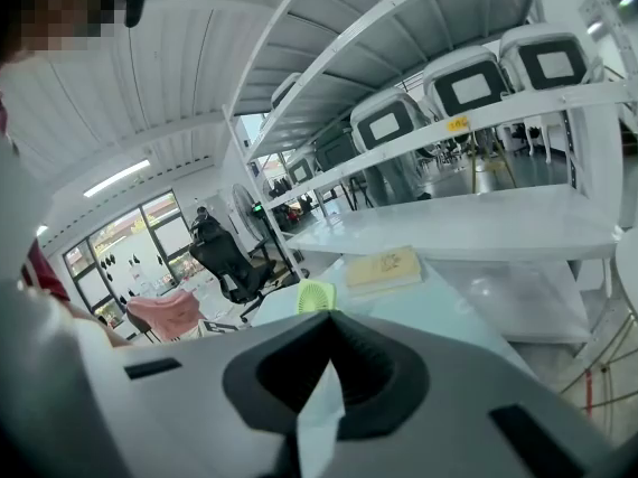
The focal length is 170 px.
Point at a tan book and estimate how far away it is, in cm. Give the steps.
Position in the image: (394, 268)
Edge pixels: (346, 279), (419, 262)
Apparent span = sqrt((419 - 346)^2 + (279 - 262)^2) = 75 px
Real span ≈ 22.1 cm
Distance = focal length * real span / apparent span = 170 * 22.1 / 75 = 50.1 cm
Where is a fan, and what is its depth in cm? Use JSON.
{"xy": [317, 296], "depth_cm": 37.7}
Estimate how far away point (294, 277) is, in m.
2.195
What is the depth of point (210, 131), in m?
2.660
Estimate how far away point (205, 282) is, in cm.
291.8
